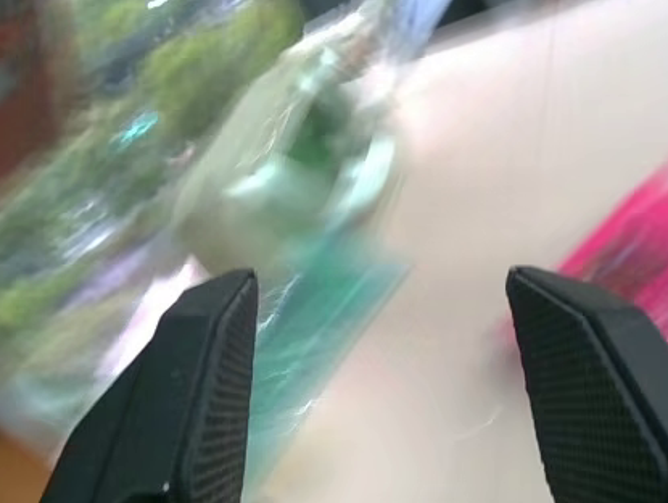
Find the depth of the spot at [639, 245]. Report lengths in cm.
32.0 cm
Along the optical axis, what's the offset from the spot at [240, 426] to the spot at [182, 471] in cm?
-2.1 cm
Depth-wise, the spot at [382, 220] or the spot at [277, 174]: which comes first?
The spot at [277, 174]
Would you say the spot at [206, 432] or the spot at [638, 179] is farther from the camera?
The spot at [638, 179]
